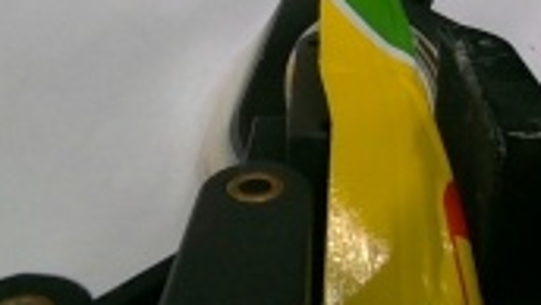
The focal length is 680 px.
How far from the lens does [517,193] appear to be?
81mm

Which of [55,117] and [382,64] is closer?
[382,64]

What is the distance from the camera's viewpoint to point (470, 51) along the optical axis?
97 mm

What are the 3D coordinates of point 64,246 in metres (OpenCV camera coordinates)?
(-0.073, 0.033, 0.257)

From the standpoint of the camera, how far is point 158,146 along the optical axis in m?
0.27

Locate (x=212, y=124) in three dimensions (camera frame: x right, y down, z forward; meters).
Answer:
(-0.023, -0.012, 0.279)

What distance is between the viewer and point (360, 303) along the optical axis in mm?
78

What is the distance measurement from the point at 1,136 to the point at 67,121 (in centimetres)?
2.3

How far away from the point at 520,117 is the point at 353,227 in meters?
0.02

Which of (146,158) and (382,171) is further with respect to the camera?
(146,158)

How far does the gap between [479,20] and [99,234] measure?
7.75 inches

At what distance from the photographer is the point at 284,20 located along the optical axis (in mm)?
207

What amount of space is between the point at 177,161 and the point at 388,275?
7.86 inches

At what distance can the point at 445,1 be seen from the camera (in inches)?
12.44

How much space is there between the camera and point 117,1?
0.28m

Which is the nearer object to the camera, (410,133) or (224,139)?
(410,133)

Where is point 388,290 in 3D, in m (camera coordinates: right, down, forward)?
(0.014, 0.015, 0.079)

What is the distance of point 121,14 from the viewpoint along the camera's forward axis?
0.908ft

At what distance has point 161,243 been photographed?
26.6cm

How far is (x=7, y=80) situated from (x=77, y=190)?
4.9 cm
